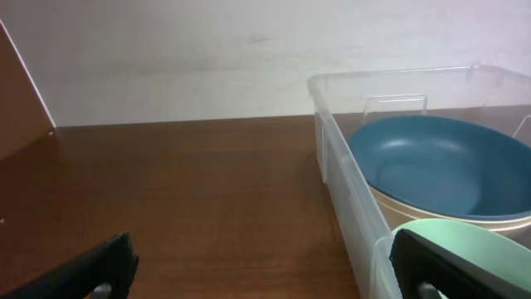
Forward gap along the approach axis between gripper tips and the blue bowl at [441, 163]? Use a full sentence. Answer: Only counting the approach direction, the blue bowl at [441, 163] is forward of the fingertip plane by 25.2 centimetres.
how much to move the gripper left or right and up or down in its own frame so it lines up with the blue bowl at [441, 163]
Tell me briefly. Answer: It's 24.1 centimetres to the right and 10.5 centimetres down.
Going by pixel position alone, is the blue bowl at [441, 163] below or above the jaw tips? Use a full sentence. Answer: The blue bowl at [441, 163] appears above the jaw tips in the photo.
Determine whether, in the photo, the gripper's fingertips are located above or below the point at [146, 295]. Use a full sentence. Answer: The gripper's fingertips appear above the point at [146, 295] in the photo.
